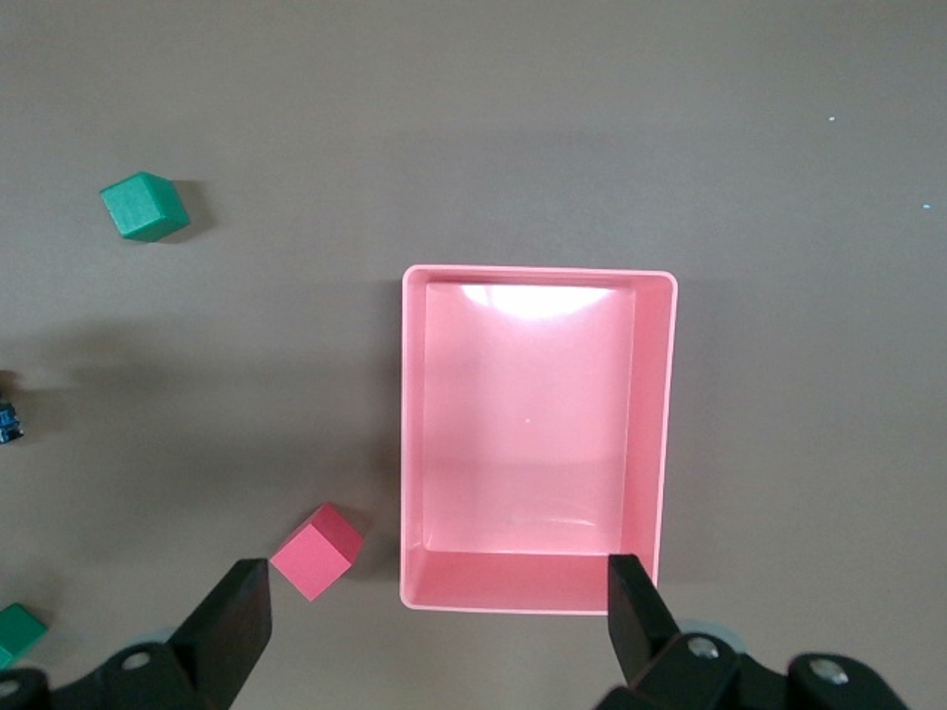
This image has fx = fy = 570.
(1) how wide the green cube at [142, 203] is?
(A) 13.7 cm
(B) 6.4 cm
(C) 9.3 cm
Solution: B
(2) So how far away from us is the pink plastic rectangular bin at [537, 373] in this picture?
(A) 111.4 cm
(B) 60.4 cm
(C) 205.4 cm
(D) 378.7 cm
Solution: B
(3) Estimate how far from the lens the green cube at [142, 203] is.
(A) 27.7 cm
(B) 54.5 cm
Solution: B
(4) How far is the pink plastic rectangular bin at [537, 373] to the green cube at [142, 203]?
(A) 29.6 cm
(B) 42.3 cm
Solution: B
